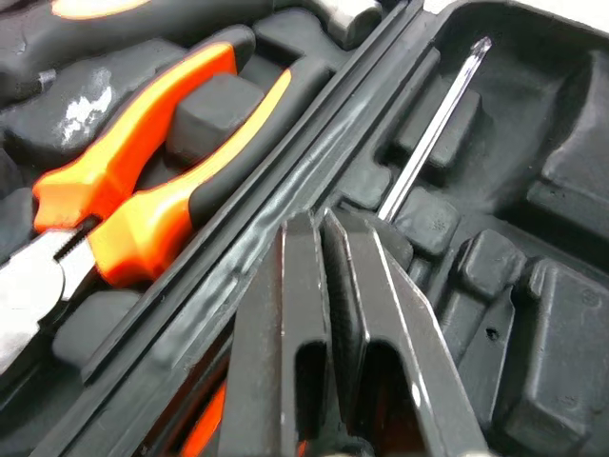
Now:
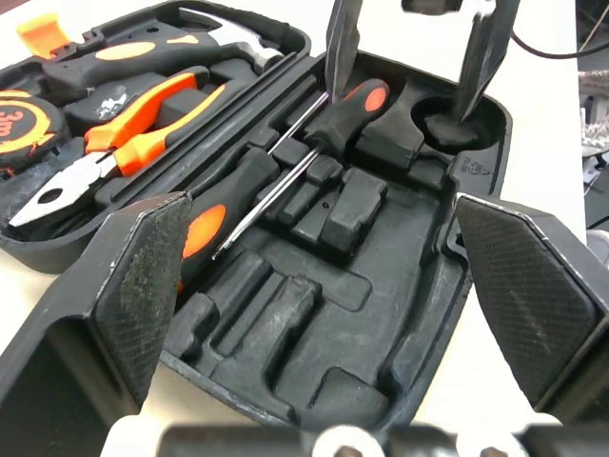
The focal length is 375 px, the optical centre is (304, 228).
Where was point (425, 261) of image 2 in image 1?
out of view
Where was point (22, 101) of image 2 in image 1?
out of view
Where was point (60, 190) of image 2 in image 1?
out of view
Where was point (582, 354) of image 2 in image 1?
on the gripper
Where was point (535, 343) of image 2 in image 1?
on the gripper
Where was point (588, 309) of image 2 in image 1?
on the gripper
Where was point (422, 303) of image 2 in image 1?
out of view
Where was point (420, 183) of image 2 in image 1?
out of view
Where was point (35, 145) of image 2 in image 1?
out of view
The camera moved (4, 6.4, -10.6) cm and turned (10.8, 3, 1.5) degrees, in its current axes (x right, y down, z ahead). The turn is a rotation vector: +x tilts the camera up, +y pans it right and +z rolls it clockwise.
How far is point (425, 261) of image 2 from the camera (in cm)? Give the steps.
In image 1: out of view, so can't triangulate
Depth by eye ≈ 18.9 cm
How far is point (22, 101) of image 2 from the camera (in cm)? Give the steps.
In image 1: out of view, so can't triangulate
Depth by eye ≈ 22.4 cm
